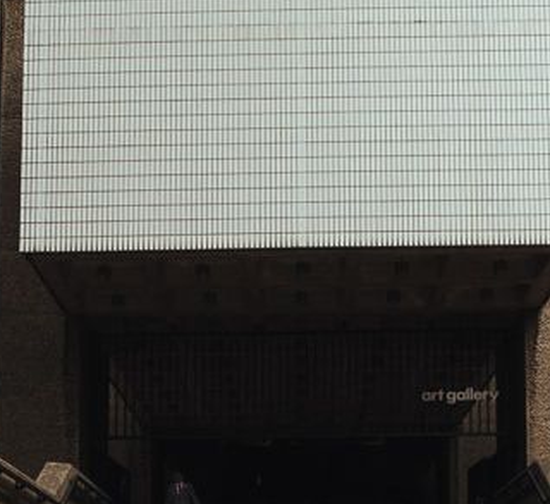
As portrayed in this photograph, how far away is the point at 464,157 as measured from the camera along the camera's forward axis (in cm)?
1659

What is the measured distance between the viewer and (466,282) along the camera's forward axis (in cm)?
1782

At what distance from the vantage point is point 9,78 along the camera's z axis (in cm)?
1944

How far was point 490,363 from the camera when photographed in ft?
64.5

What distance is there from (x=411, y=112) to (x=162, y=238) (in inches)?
131

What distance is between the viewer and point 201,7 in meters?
17.1

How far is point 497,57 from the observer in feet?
55.3

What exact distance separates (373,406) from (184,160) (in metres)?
5.02

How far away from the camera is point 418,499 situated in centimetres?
2809

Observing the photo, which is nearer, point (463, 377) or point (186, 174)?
point (186, 174)

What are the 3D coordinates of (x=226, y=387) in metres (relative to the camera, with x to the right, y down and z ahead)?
(-0.69, 1.92, 19.56)

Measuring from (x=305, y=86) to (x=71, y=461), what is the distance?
18.9 ft

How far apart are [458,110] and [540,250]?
1928 mm

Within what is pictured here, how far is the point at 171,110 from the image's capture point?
55.1ft

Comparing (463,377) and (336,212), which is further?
(463,377)

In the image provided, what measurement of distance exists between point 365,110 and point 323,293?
2.68m

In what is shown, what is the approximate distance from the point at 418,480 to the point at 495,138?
41.6ft

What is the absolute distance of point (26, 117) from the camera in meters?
16.8

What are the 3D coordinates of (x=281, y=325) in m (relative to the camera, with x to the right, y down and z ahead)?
(0.08, 1.02, 19.22)

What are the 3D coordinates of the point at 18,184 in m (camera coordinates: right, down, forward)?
(-3.54, -0.92, 19.26)
